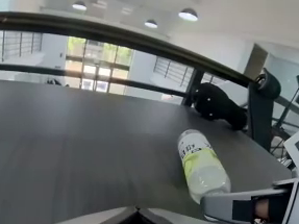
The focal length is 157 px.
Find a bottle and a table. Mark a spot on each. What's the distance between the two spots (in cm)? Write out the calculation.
Bottle: pixel (201, 164), depth ≈ 23.5 cm
Table: pixel (7, 170), depth ≈ 18.5 cm
Difference in the image plane ≈ 28.5 cm
Depth difference = 23.5 − 18.5 = 5.0 cm
Distance = √(difference in the image plane² + depth difference²) = √(28.5² + 5.0²) = 28.9 cm
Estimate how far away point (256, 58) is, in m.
3.841
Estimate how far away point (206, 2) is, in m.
4.129
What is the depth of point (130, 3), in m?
4.989
